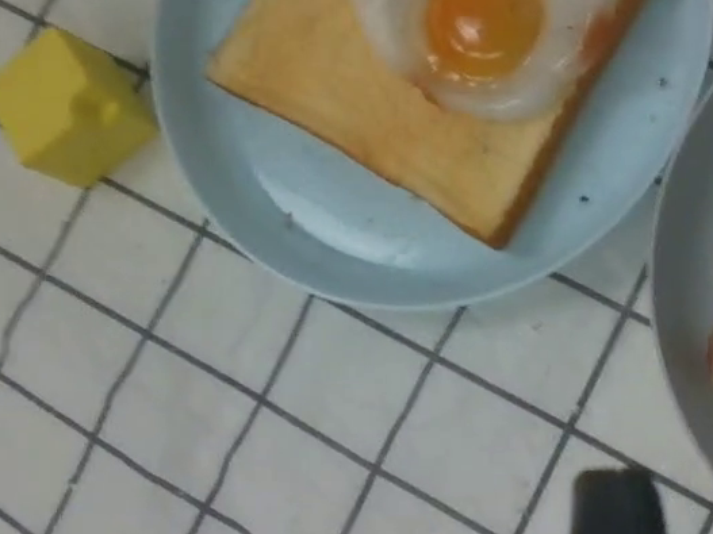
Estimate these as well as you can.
The physical width of the yellow block at x=69, y=106 comes out to 5.1 cm.
